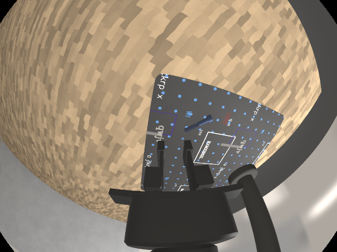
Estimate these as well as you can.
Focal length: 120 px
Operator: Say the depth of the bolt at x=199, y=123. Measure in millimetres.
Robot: about 189 millimetres
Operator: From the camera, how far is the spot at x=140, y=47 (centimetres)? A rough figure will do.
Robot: about 14 centimetres
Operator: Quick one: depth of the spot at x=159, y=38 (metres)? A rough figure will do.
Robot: about 0.13 metres
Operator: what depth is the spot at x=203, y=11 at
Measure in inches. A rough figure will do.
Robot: about 4 inches
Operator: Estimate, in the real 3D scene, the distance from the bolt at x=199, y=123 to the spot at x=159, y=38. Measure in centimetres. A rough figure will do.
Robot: about 14 centimetres
